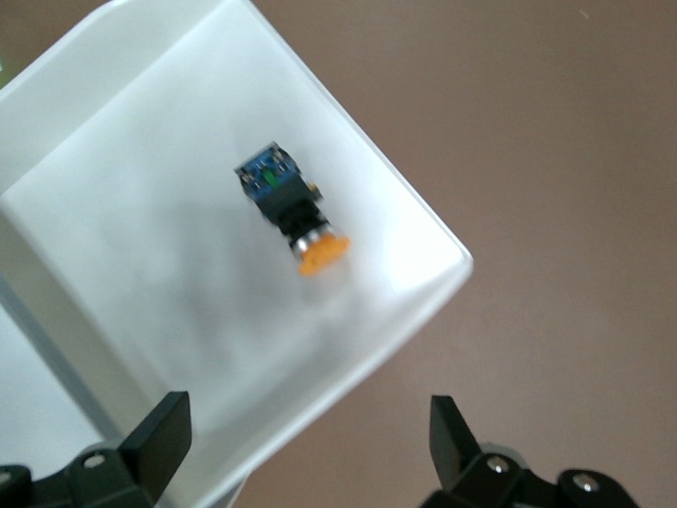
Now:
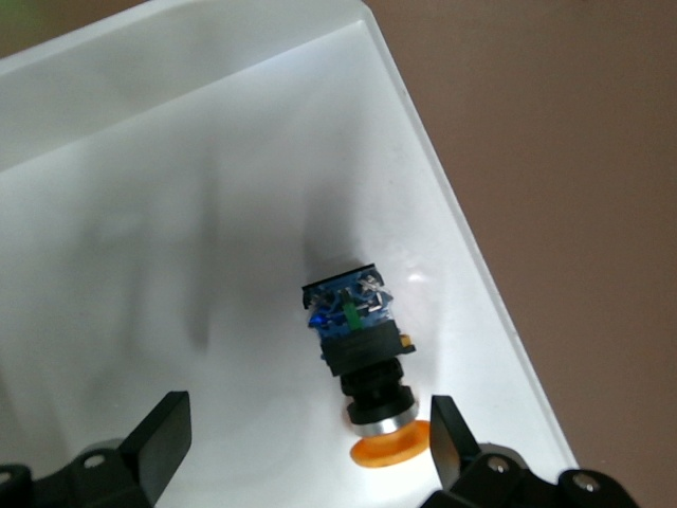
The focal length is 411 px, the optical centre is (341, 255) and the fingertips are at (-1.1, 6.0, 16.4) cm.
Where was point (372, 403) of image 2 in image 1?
[299, 230]
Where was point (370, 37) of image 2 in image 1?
[244, 5]
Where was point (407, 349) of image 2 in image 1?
[312, 190]
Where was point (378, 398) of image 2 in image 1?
[302, 226]
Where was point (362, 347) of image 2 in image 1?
[282, 197]
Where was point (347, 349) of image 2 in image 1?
[273, 200]
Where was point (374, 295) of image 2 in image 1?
[282, 162]
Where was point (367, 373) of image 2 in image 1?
[291, 213]
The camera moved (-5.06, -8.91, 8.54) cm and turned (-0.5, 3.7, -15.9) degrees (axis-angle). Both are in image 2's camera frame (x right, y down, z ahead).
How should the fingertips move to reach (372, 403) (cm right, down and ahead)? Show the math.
In image 1: (299, 230)
Lens distortion: small
Corrected for the turn = (299, 230) rotated by (0.5, -3.7, 15.9) degrees = (281, 212)
Parallax in y = 212 - 403 = -191 px
Pixels from centre = 212 - 255 = -43 px
Depth = (focal length * move down - pixels from centre * move ahead) / parallax = (411 * (-8.91) - (-43) * 8.54) / (-191) = (-3662.01 - (-367.22)) / (-191) = -3294.79 / (-191) = 17.3 cm
Right of the camera = (x - centre x) * depth / focal length = (372 - 341) * 17.3 / 411 = 1.3 cm
Down from the camera = (y - centre y) * depth / focal length = (403 - 255) * 17.3 / 411 = 6.2 cm
From the fingertips = (right, down, depth) - fingertips = (1.3, 6.2, 17.3) - (-1.1, 6.0, 16.4) = (2.4, 0.2, 0.9) cm
Between the fingers? maybe
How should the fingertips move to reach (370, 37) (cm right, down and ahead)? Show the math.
In image 1: (244, 5)
Lens distortion: small
Corrected for the turn = (244, 5) rotated by (0.5, -3.7, 15.9) degrees = (290, -24)
Parallax in x = 290 - 370 = -80 px
Pixels from centre = 290 - 341 = -51 px
Depth = (focal length * move right - pixels from centre * move ahead) / parallax = (411 * (-5.06) - (-51) * 8.54) / (-80) = (-2079.66 - (-435.54)) / (-80) = -1644.12 / (-80) = 20.6 cm
Right of the camera = (x - centre x) * depth / focal length = (370 - 341) * 20.6 / 411 = 1.5 cm
Down from the camera = (y - centre y) * depth / focal length = (37 - 255) * 20.6 / 411 = -10.9 cm
From the fingertips = (right, down, depth) - fingertips = (1.5, -10.9, 20.6) - (-1.1, 6.0, 16.4) = (2.6, -16.9, 4.2) cm
Between the fingers? no
